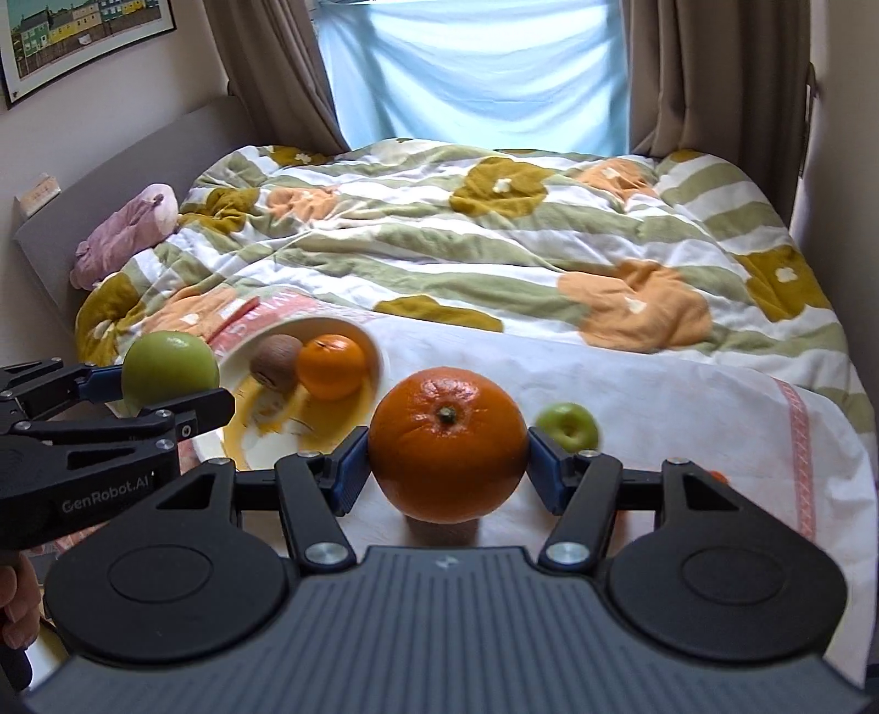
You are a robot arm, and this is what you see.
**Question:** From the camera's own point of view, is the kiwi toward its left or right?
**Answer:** left

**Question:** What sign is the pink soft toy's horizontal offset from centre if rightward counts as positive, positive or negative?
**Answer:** negative

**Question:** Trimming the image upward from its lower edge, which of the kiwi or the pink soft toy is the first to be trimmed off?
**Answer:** the kiwi

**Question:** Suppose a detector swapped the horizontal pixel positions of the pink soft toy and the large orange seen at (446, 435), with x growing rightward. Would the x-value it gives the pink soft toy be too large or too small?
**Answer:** too large

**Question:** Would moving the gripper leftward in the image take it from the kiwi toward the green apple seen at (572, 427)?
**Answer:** no

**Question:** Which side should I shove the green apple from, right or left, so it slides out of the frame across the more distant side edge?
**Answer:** right

